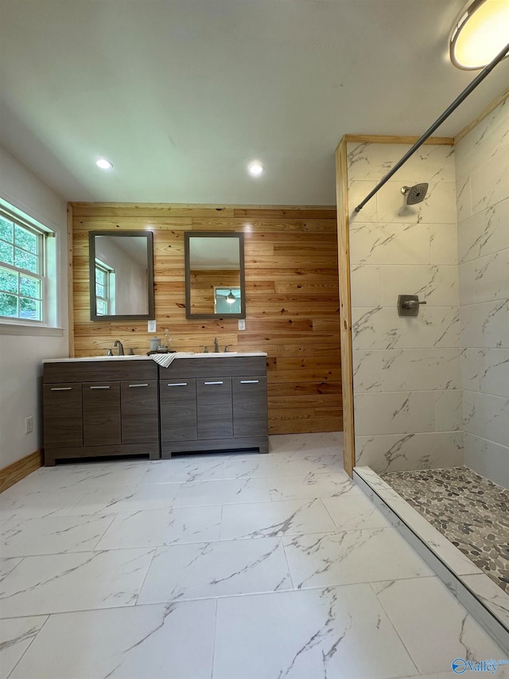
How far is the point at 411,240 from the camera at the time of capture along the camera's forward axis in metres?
1.93

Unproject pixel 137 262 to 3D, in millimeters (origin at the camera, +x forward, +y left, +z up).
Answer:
(2764, 1256, 831)

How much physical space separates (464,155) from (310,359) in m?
2.08

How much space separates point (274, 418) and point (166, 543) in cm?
169

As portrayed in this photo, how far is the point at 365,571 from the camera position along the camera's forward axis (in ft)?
3.61

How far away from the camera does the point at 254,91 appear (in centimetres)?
153

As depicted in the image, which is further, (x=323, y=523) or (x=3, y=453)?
(x=3, y=453)

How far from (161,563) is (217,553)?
251 millimetres

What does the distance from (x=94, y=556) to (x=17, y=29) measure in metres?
2.52

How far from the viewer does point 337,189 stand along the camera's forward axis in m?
1.99

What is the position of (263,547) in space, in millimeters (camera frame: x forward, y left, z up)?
(1245, -44, -1008)

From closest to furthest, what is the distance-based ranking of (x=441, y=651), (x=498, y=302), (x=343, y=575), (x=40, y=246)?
(x=441, y=651) < (x=343, y=575) < (x=498, y=302) < (x=40, y=246)

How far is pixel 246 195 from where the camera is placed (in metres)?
2.66

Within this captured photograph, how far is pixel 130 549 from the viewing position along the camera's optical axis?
125 cm

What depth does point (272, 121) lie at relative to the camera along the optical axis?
68.4 inches

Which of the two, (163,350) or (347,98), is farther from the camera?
(163,350)

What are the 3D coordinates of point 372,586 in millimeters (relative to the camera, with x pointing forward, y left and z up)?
(1036, -477, -996)

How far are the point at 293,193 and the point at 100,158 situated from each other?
174 centimetres

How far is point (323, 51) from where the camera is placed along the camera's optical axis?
133 cm

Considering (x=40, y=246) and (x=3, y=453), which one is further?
(x=40, y=246)

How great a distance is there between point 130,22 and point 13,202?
1587 millimetres

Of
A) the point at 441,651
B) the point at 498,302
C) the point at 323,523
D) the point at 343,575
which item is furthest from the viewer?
the point at 498,302

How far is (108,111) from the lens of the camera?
1.64 m
